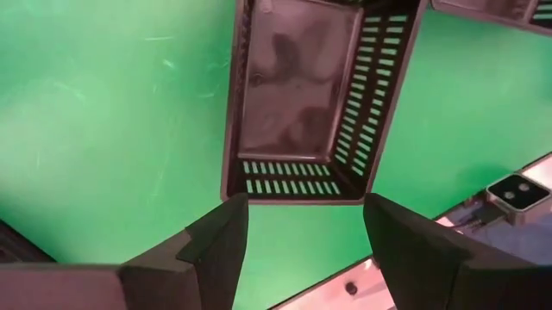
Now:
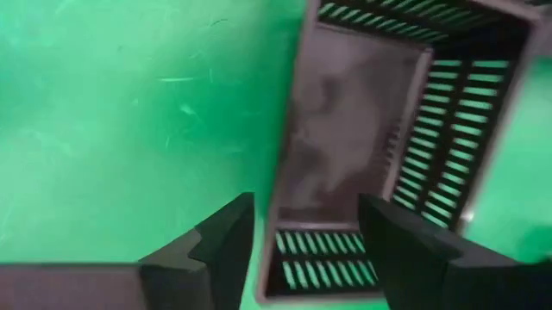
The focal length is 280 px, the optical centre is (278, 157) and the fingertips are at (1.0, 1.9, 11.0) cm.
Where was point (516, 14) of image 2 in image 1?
out of view
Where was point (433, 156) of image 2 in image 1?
[364, 96]
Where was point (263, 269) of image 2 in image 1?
[225, 175]
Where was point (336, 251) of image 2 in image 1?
[291, 173]
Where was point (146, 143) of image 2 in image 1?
[138, 90]
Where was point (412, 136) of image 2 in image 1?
[352, 82]
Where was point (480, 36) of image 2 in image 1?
out of view
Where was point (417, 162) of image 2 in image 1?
[354, 102]
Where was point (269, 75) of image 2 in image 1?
[229, 34]
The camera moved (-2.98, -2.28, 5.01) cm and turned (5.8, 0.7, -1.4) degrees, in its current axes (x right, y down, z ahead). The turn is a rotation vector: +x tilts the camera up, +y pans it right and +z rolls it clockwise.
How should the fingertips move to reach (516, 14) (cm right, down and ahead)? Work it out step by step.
Same point in image 1: out of view, so can't triangulate
Depth by eye: about 11.9 cm
Right of the camera = (x - centre x) * depth / focal length = (516 - 278) * 11.9 / 280 = 10.1 cm
Down from the camera = (y - centre y) * depth / focal length = (14 - 157) * 11.9 / 280 = -6.1 cm
From the fingertips = (right, down, depth) - fingertips = (10.1, -6.1, 11.9) - (1.0, 1.9, 11.0) = (9.1, -8.0, 0.9) cm
Between the fingers? no
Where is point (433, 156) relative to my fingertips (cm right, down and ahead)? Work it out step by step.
Same point in image 1: (364, 96)
Lens distortion: small
With the camera's turn undone = (364, 96) rotated by (-5.8, -0.7, 1.4) degrees = (360, 127)
Shift in x = 360 - 433 = -73 px
Pixels from centre = 360 - 278 = 82 px
Depth = (focal length * move right - pixels from centre * move ahead) / shift = (280 * (-2.98) - 82 * 5.01) / (-73) = (-834.4 - 410.82) / (-73) = -1245.22 / (-73) = 17.1 cm
Right of the camera = (x - centre x) * depth / focal length = (433 - 278) * 17.1 / 280 = 9.5 cm
Down from the camera = (y - centre y) * depth / focal length = (156 - 157) * 17.1 / 280 = -0.1 cm
From the fingertips = (right, down, depth) - fingertips = (9.5, -0.1, 17.1) - (1.0, 1.9, 11.0) = (8.5, -2.0, 6.1) cm
Between the fingers? no
